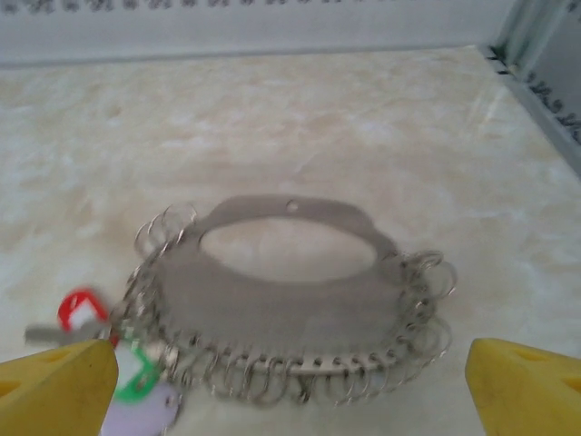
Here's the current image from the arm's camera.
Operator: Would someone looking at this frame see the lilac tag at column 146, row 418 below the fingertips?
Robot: yes
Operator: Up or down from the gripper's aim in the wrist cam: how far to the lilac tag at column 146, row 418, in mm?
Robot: down 89 mm
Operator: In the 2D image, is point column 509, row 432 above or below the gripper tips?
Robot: below
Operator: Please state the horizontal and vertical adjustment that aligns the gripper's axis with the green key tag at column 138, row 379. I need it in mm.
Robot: left 78 mm; down 79 mm
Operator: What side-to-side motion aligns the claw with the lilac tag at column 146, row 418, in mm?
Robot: left 71 mm
